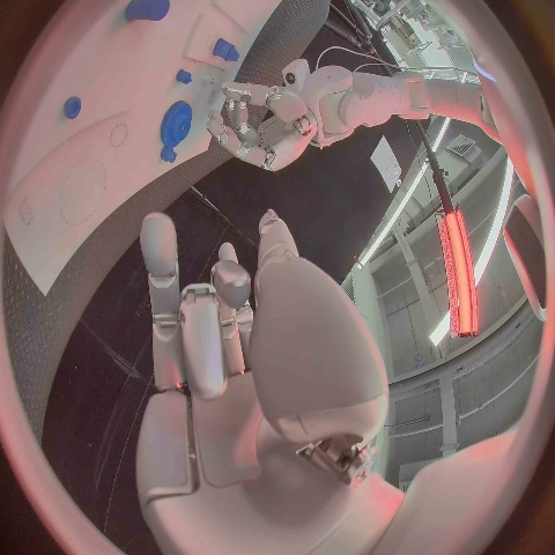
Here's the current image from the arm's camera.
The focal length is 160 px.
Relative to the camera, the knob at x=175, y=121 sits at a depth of 156 mm.
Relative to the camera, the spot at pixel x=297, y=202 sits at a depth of 1025 mm.
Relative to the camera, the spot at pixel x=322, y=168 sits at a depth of 947 mm.
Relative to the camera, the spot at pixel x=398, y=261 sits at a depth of 2534 mm.
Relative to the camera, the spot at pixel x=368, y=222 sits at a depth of 1097 mm.
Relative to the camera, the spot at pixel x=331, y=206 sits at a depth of 1044 mm.
